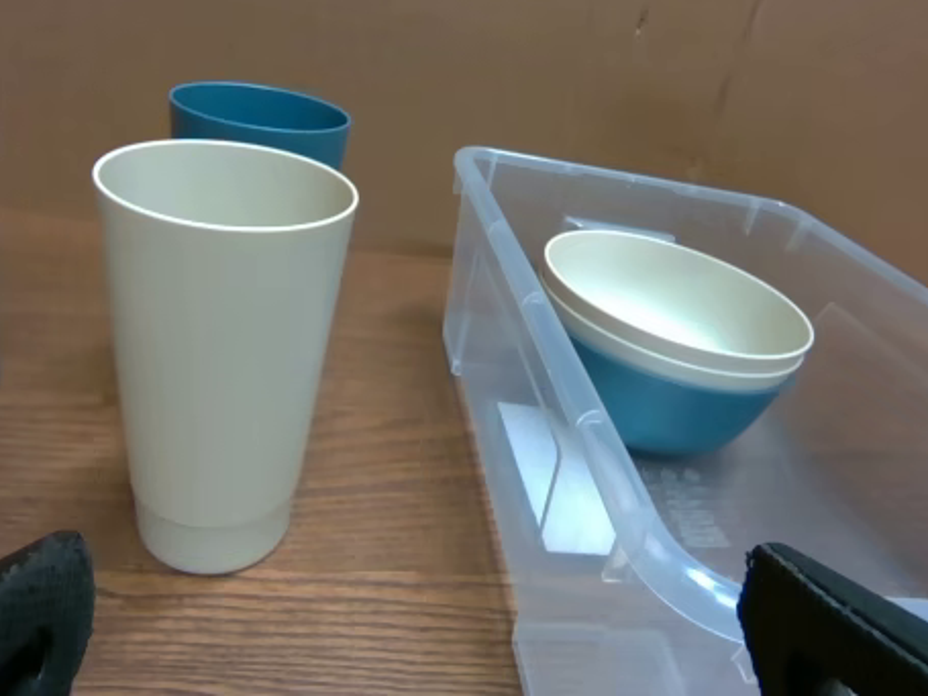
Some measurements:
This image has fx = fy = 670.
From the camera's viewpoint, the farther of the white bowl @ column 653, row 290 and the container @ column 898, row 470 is the white bowl.
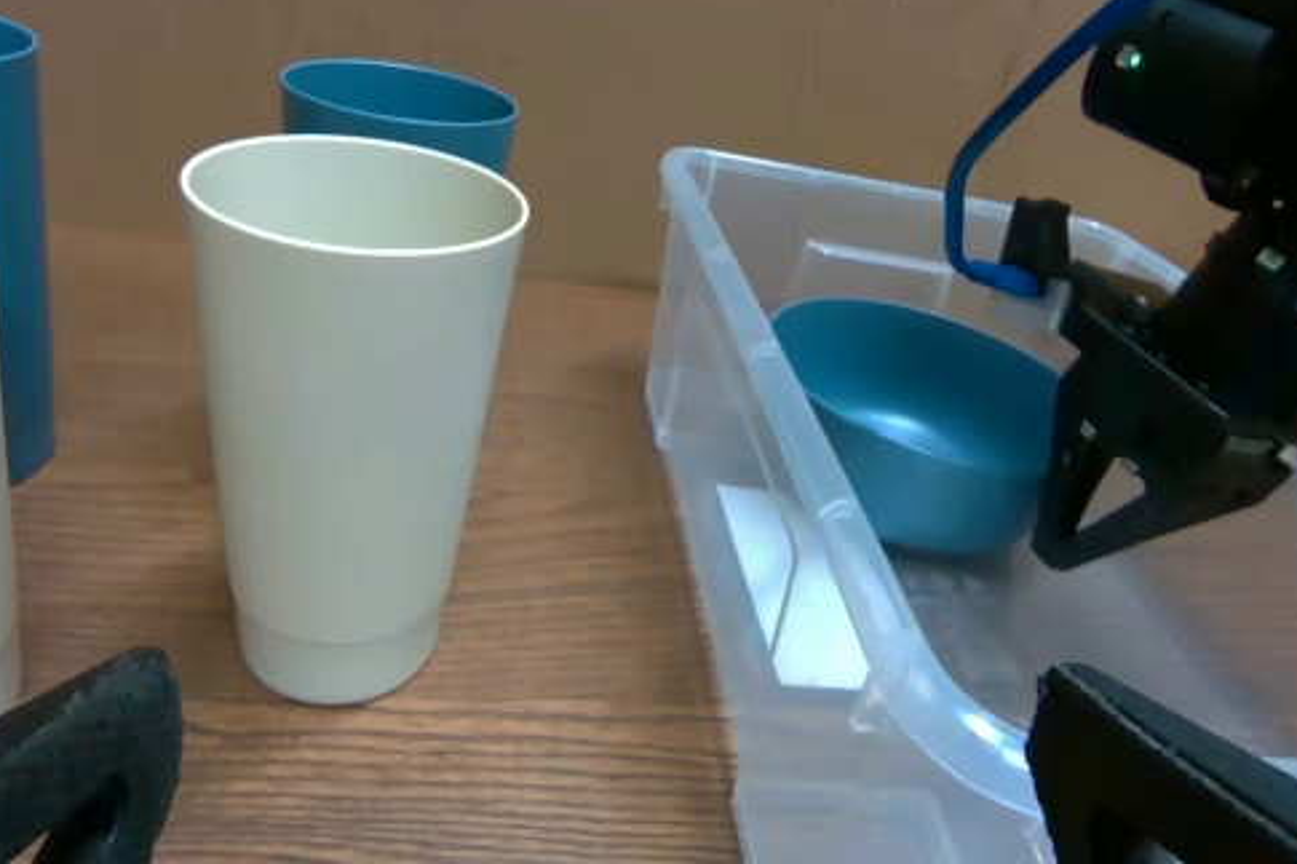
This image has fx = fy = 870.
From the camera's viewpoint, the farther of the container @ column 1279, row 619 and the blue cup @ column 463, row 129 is the container.
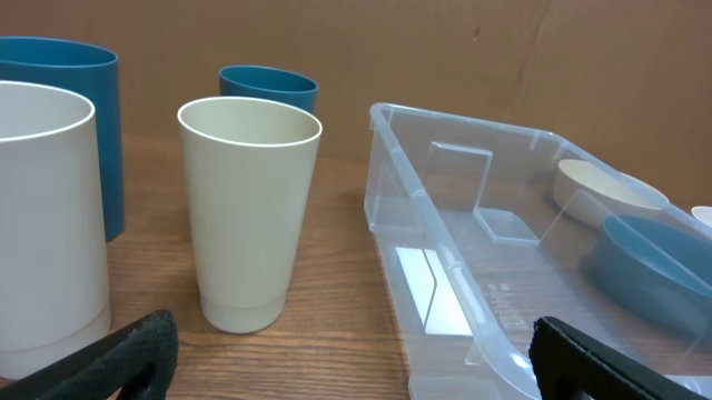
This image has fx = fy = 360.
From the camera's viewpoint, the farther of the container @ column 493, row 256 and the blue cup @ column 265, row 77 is the container.
